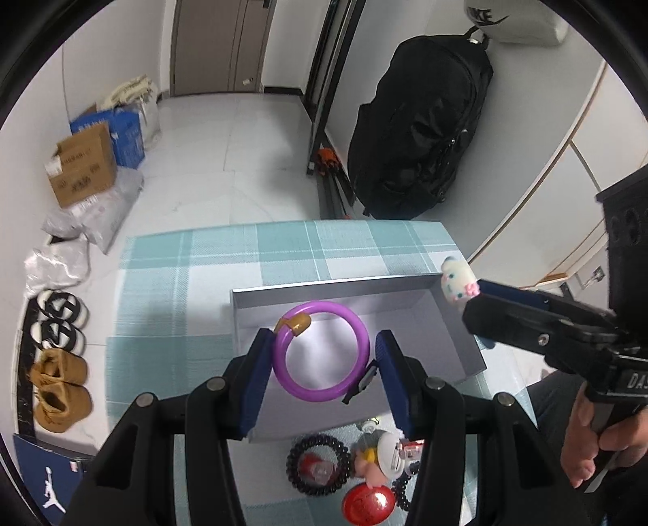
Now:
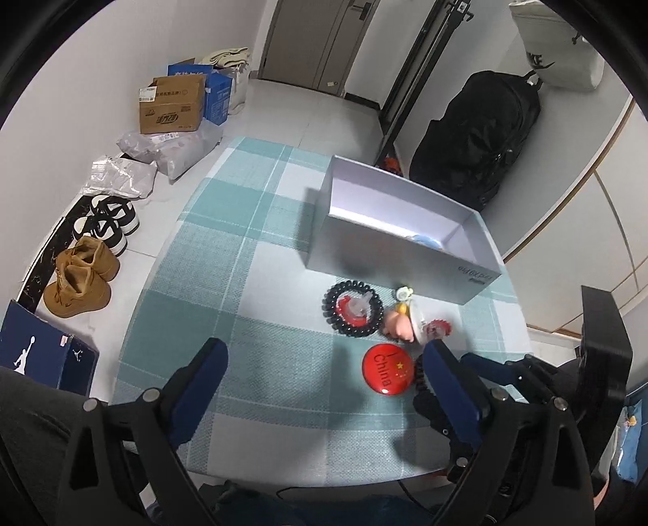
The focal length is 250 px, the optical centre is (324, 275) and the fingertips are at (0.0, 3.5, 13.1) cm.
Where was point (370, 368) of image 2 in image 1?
[350, 512]
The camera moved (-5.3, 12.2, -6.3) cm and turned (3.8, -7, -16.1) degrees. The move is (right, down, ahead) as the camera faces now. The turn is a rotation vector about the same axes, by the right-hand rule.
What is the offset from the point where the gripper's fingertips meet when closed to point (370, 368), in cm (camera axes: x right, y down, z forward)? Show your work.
Same point in image 1: (350, 512)
Lens distortion: too large to triangulate
Estimated depth ~ 17.6 cm
Right of the camera ~ 3.5 cm
Down from the camera ~ 6.9 cm
From the fingertips = (right, down, depth) - fingertips = (3.5, 6.9, 17.6) - (0.0, 3.5, 13.1) = (3.5, 3.4, 4.5) cm
If I closed now, would that point be between the fingertips? no
